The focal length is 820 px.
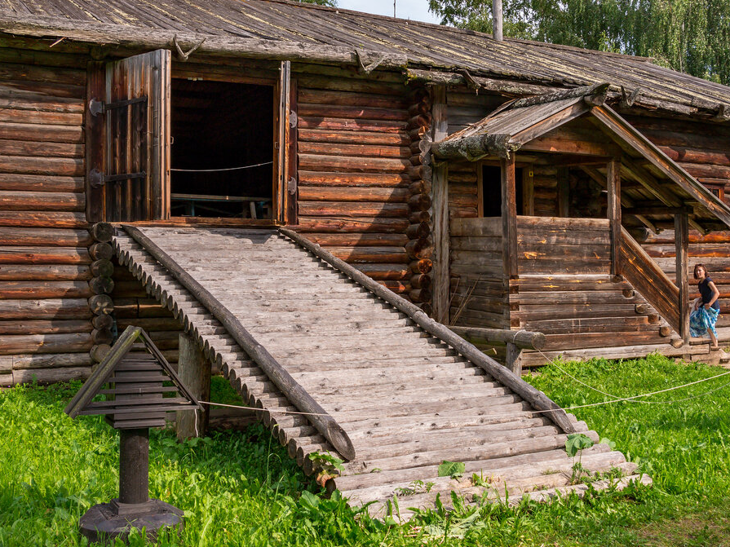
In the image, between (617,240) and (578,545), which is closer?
(578,545)

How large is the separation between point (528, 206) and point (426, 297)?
8.69 feet

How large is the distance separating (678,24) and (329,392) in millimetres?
23968

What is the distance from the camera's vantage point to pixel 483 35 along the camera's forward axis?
54.3 ft

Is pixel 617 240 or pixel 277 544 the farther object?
pixel 617 240

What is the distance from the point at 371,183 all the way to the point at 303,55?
6.94ft

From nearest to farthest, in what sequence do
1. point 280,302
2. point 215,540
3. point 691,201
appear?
point 215,540 → point 280,302 → point 691,201

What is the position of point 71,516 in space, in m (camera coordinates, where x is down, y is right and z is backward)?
(1.55, -1.87, -5.43)

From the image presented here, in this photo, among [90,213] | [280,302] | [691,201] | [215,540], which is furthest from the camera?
[691,201]

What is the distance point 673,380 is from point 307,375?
5849mm

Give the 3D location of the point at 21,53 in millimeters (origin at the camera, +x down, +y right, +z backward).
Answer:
(-2537, -3944, -9672)

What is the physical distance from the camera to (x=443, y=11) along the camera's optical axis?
30083mm

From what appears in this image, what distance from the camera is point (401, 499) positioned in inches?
214

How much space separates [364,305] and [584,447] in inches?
120

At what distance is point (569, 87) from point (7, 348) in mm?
8682

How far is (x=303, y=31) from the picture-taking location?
38.7ft

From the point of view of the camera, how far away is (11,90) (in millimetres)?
9665

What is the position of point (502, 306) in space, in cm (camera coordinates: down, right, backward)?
(43, 182, -1078)

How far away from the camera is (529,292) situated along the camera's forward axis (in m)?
10.9

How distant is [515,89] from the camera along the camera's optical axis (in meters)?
11.9

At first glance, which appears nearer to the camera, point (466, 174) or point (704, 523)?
point (704, 523)

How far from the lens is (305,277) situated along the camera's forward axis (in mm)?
9056

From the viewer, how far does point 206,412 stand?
775 cm
